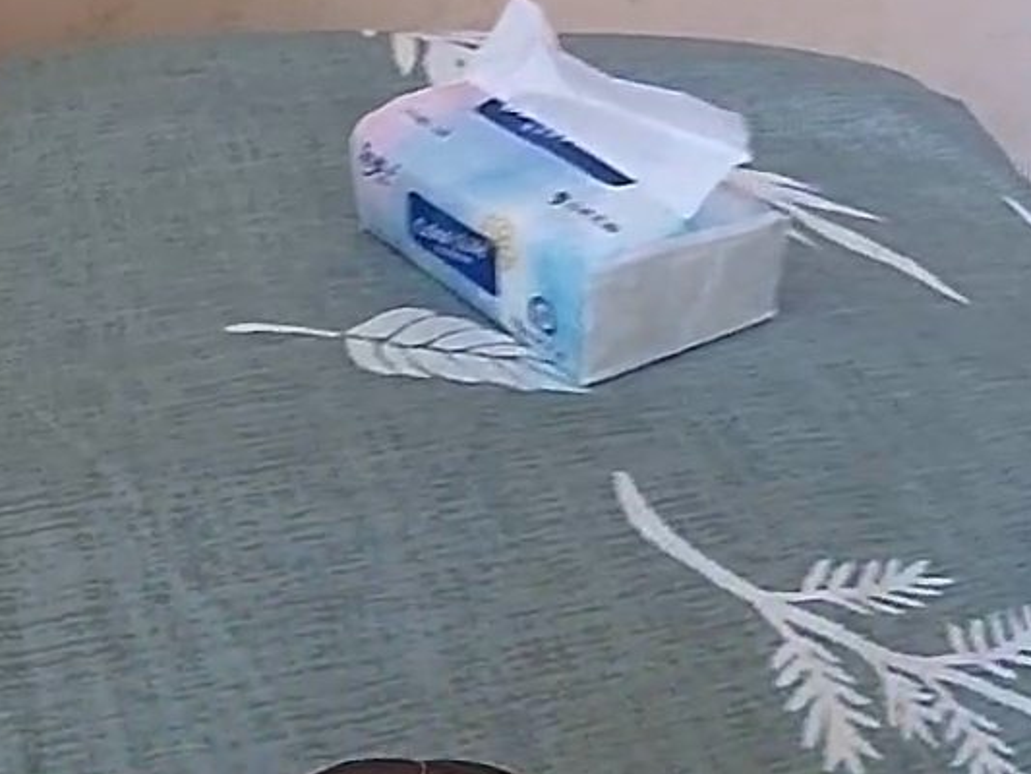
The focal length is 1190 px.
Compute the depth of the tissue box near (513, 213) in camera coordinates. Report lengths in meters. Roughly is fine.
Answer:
0.35
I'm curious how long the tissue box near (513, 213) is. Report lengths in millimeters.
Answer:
147
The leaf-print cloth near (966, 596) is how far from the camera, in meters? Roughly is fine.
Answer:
0.30
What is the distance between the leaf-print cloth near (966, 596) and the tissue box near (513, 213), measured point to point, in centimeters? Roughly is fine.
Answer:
17
